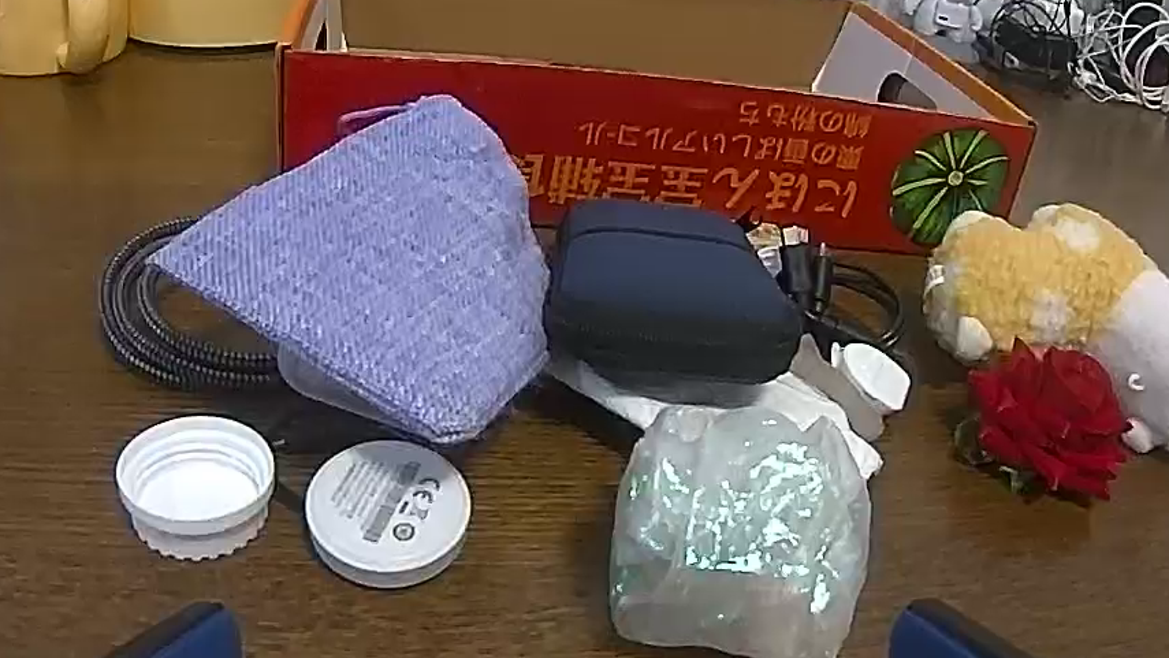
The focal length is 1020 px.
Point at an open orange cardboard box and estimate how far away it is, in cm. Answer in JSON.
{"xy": [658, 142], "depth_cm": 40.3}
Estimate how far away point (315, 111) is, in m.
0.380
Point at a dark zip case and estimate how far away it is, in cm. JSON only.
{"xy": [665, 307], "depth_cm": 27.8}
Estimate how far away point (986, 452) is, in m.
0.313
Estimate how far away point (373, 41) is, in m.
0.585
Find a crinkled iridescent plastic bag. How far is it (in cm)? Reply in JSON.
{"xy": [740, 539], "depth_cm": 20.8}
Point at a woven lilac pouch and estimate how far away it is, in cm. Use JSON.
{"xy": [371, 279], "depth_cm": 26.1}
